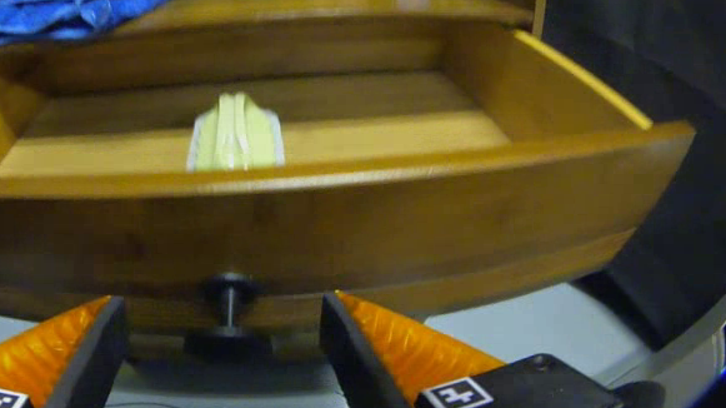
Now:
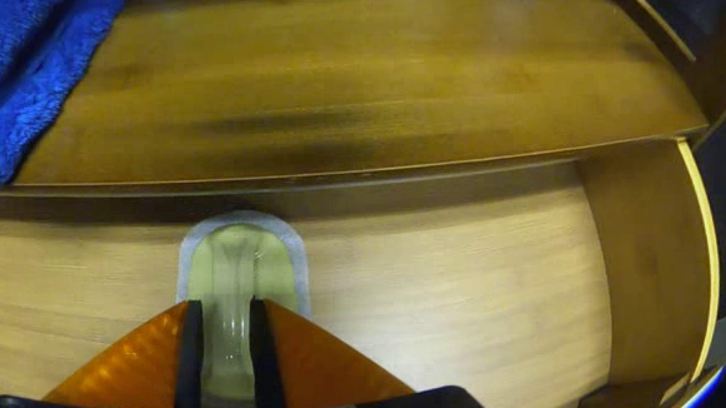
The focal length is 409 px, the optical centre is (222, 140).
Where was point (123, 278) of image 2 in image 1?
[144, 156]
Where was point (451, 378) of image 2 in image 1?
hidden
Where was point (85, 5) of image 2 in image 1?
out of view
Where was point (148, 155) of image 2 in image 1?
[190, 19]
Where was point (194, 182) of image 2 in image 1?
[212, 21]
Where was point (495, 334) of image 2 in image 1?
hidden
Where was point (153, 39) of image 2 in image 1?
[191, 3]
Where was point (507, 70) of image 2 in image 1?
out of view
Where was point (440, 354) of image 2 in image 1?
hidden
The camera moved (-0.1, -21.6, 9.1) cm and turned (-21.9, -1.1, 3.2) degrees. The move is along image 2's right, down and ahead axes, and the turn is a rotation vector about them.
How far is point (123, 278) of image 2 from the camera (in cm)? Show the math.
Match in image 1: (144, 156)
Lens distortion: too large to triangulate
Depth by eye ≈ 24.5 cm
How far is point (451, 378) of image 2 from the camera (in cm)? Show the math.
Match in image 1: hidden, so can't triangulate
Depth by eye ≈ 17.2 cm
